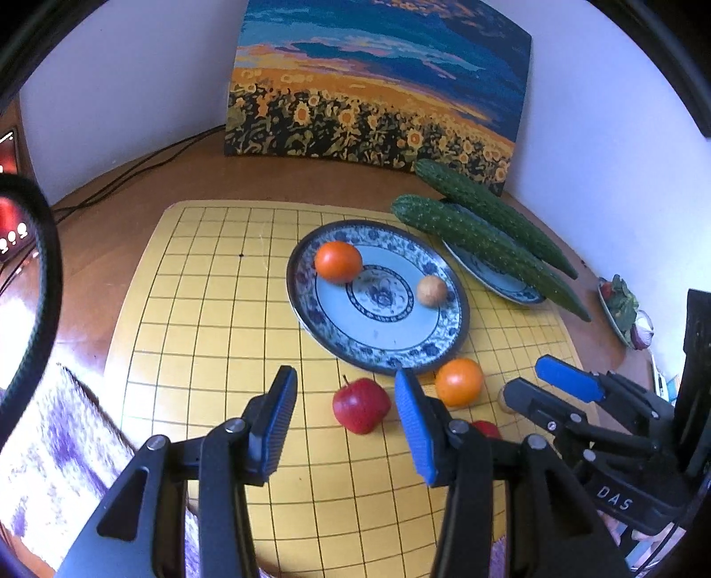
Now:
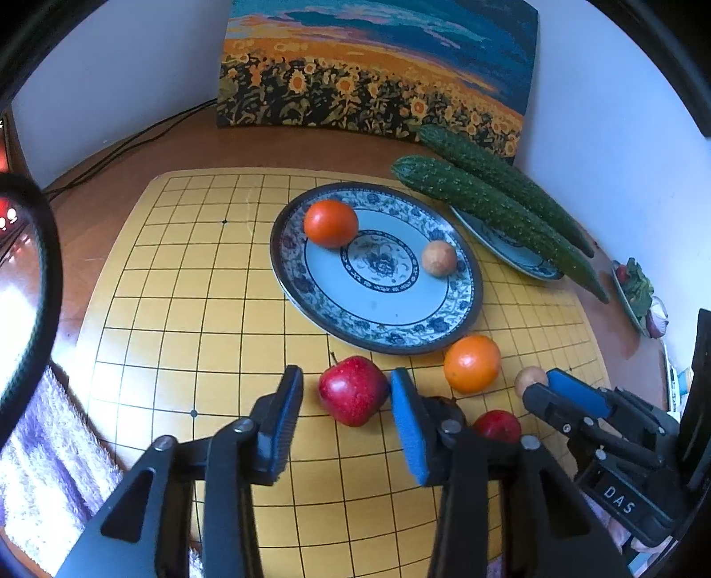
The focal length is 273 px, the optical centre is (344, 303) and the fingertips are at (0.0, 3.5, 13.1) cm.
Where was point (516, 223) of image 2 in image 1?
[502, 255]
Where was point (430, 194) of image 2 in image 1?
[424, 230]
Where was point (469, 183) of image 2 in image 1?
[459, 220]
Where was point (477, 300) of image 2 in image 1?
[465, 326]
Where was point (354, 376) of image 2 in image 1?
[363, 394]
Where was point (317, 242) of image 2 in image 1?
[326, 278]
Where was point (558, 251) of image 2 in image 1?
[541, 278]
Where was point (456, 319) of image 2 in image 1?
[446, 344]
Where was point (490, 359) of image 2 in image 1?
[475, 377]
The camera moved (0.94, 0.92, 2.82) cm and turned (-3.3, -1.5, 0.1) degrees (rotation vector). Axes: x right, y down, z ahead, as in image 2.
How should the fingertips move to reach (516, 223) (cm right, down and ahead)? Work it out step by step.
Same point in image 1: (502, 255)
Lens distortion: too large to triangulate
Depth by eye ≈ 19.4 cm
Right of the camera ≈ 14.8 cm
Down from the camera ≈ -6.9 cm
From the fingertips = (right, down, depth) − fingertips = (14.8, -6.9, 19.4) − (0.0, 3.5, 13.1) = (14.8, -10.4, 6.3) cm
Is that point where the fingertips would close? no
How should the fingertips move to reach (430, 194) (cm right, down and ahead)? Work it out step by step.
Same point in image 1: (424, 230)
Lens distortion: too large to triangulate
Depth by eye ≈ 20.8 cm
Right of the camera ≈ 7.2 cm
Down from the camera ≈ -9.1 cm
From the fingertips = (right, down, depth) − fingertips = (7.2, -9.1, 20.8) − (0.0, 3.5, 13.1) = (7.2, -12.6, 7.7) cm
Is that point where the fingertips would close? no
